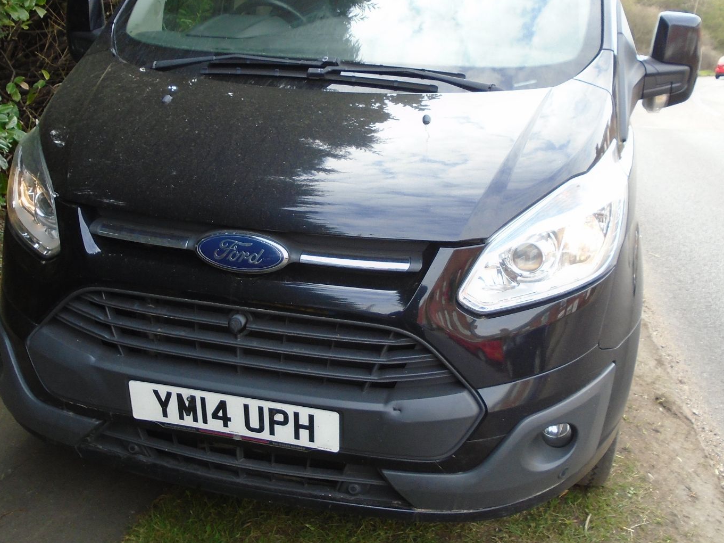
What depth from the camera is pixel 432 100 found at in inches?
93.3

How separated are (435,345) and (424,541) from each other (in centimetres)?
81

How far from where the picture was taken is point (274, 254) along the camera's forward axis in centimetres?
188

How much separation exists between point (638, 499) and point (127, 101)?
202 cm

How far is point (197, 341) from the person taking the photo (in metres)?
1.95

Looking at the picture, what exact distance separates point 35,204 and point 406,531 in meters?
1.40

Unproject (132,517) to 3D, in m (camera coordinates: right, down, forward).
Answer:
(-0.68, 0.72, 2.42)

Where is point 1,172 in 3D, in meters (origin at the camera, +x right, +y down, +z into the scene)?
(-2.09, -0.58, 4.69)

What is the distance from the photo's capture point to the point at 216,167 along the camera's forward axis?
2042 millimetres

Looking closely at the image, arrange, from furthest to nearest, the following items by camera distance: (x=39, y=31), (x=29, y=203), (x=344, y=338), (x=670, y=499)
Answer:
(x=39, y=31) > (x=670, y=499) > (x=29, y=203) > (x=344, y=338)

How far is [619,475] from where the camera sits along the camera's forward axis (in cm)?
282

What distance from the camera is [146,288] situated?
6.40ft

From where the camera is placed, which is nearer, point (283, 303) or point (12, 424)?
point (283, 303)

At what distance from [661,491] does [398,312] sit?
1.44 metres

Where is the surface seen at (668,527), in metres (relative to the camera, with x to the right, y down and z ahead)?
(0.94, 0.78, 2.56)

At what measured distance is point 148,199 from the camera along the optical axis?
199 cm

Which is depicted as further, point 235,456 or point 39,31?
point 39,31

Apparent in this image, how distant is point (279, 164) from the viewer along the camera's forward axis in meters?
2.04

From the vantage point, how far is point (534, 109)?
229 centimetres

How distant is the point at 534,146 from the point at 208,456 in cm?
114

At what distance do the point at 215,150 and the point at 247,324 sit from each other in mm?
490

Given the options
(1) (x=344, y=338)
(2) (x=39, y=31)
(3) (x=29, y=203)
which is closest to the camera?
(1) (x=344, y=338)
